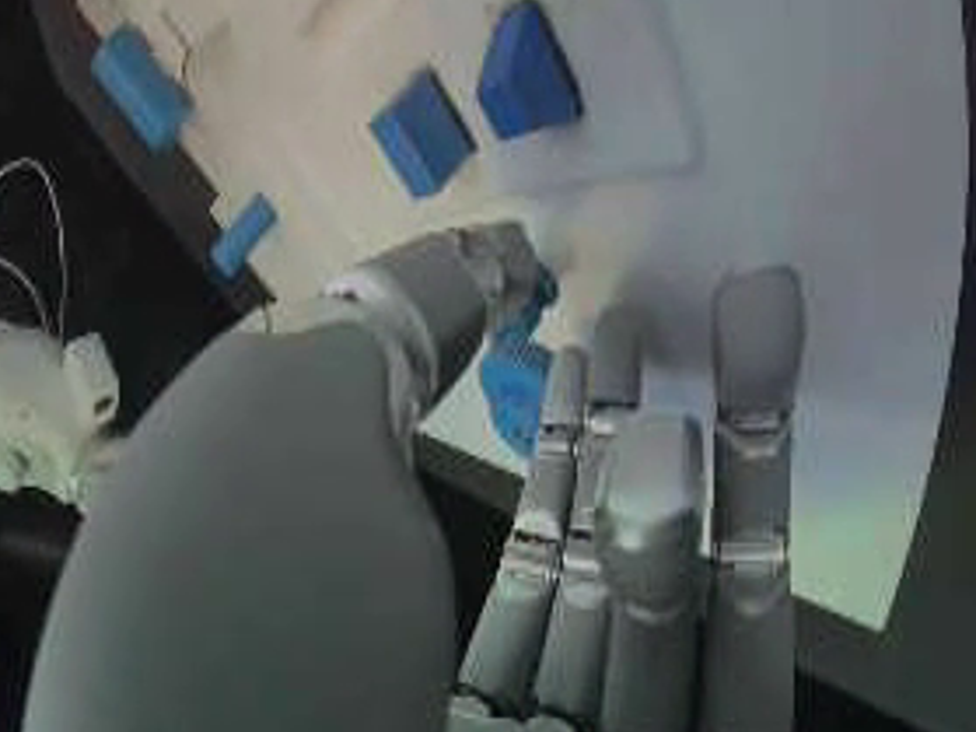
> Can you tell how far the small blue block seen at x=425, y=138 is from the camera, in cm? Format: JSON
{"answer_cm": 10.9}
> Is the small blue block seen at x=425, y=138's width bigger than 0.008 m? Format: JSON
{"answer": true}
